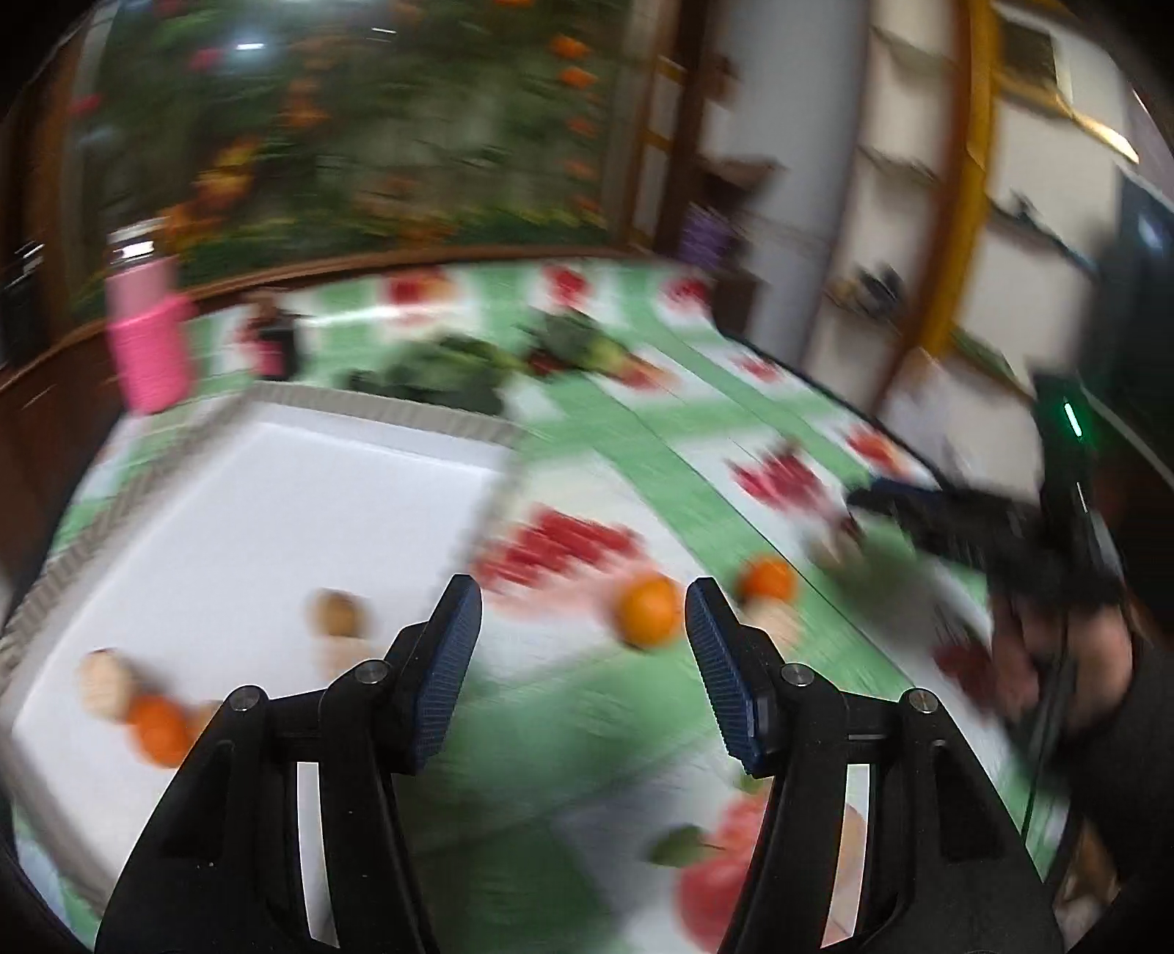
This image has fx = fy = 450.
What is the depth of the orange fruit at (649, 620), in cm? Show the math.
True span ~ 3.3 cm
Endpoints: (649, 574), (649, 648)
Span in pixels = 648 - 574 = 74 px
Depth = focal length * true span / span in pixels = 450 * 3.3 / 74 = 20.1 cm
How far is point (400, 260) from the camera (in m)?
1.006
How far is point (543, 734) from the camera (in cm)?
16.0
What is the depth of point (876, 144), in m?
0.878
